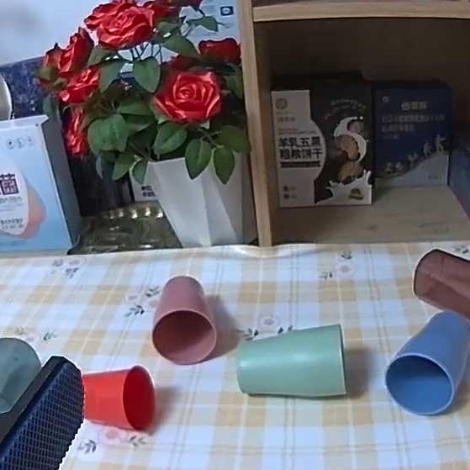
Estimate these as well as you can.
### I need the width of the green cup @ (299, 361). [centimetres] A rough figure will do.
6cm.

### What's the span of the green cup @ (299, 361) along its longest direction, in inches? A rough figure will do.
4in.

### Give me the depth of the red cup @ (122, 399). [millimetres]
444mm.

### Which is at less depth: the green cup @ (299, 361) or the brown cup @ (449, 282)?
The green cup.

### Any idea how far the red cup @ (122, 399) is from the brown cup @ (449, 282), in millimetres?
387mm.

